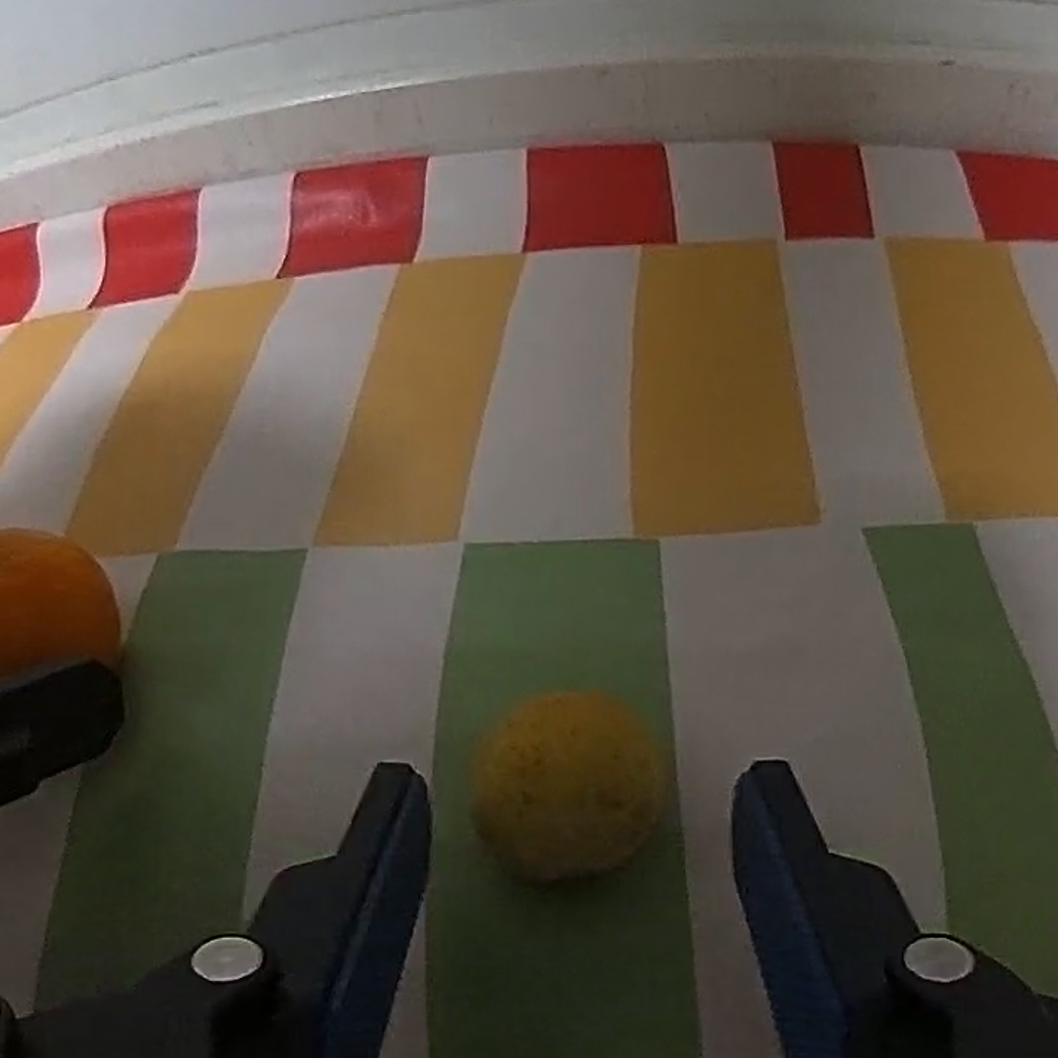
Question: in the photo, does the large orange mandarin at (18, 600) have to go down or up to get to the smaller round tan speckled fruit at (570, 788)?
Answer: down

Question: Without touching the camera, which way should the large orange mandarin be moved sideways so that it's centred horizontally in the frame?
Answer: right

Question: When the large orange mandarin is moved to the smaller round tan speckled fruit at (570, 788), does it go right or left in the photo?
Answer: right

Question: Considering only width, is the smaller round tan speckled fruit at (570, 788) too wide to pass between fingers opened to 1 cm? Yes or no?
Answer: Yes

